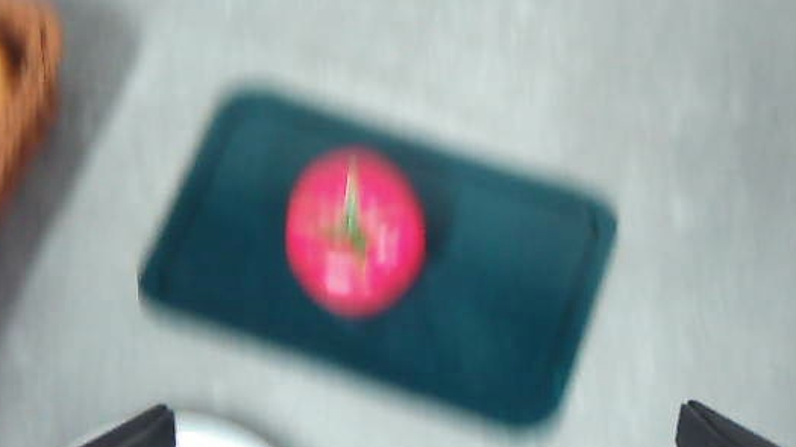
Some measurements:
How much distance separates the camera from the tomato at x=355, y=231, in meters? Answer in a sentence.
The camera is separated from the tomato at x=355, y=231 by 0.353m.
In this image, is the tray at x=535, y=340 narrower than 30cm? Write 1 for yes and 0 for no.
1
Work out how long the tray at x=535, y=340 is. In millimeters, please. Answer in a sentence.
The actual length of the tray at x=535, y=340 is close to 263mm.
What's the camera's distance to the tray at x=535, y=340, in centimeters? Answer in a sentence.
From where the picture was taken, the tray at x=535, y=340 is about 41.2cm away.
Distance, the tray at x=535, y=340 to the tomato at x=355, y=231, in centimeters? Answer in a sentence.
From the tray at x=535, y=340 to the tomato at x=355, y=231 it is 13.4cm.
